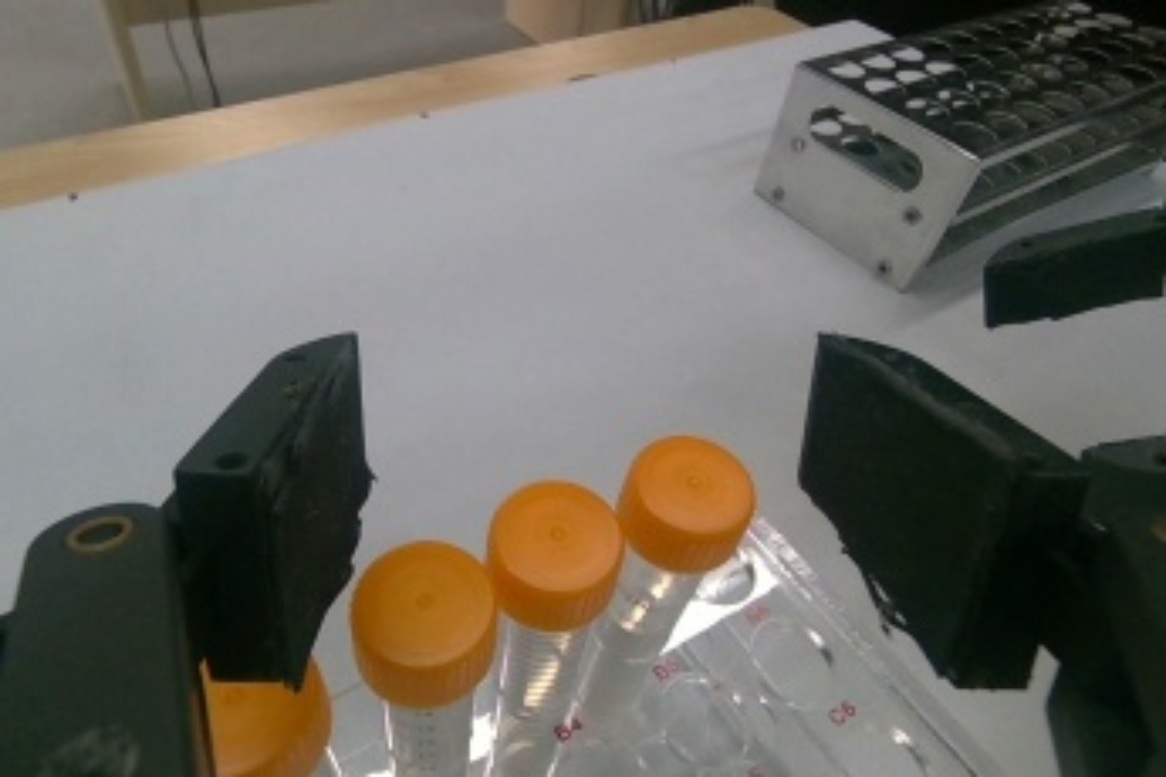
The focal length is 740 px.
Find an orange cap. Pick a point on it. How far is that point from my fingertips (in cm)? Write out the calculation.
Where the fingertips would meet: pixel (576, 416), depth ≈ 11.2 cm
Orange cap: pixel (424, 599), depth ≈ 10.0 cm
Ahead = object depth − fingertip depth = 10.0 − 11.2 = -1.2 cm
Right of the fingertips ≈ -2.2 cm
Down from the fingertips ≈ 2.4 cm
Total distance = √(ahead² + right² + down²) = √((-1.2)² + (-2.2)² + 2.4²) = 3.5 cm
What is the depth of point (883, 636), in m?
0.228
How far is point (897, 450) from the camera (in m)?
0.084
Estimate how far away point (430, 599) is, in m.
0.100
